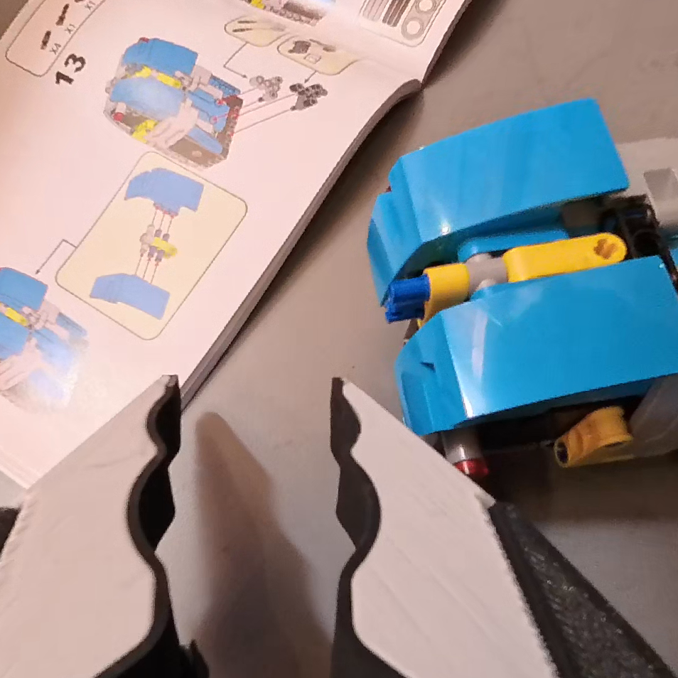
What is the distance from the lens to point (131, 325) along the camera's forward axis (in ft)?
0.549

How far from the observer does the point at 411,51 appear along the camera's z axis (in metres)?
0.219

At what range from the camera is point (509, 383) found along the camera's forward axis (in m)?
0.113

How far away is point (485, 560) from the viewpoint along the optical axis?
0.269 feet

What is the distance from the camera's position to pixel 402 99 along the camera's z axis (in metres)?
0.219

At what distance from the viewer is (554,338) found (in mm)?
115

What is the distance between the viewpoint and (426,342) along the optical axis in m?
0.126

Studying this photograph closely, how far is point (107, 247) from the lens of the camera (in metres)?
0.177

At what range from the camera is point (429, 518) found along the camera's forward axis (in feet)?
0.294
